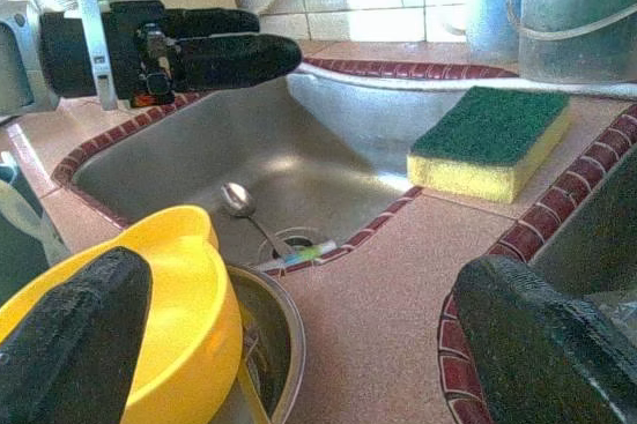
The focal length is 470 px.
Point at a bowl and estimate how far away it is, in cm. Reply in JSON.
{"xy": [191, 346], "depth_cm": 15.1}
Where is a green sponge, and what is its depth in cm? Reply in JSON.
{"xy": [491, 141], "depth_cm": 27.5}
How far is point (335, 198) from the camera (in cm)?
59.5
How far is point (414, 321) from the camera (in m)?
0.215
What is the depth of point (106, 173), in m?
0.556
